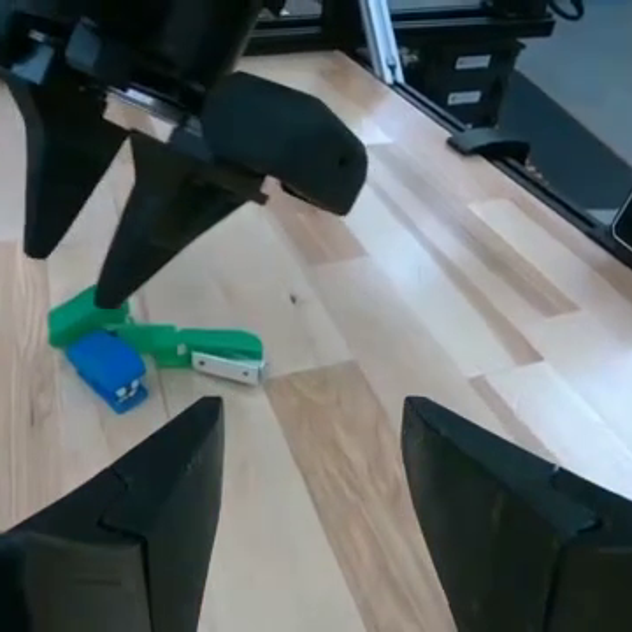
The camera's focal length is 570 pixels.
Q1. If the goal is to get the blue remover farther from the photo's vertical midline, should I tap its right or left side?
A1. right

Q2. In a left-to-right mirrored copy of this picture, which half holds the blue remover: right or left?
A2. right

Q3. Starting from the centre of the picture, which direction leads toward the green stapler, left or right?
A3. left

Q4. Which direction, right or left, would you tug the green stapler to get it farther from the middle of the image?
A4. left

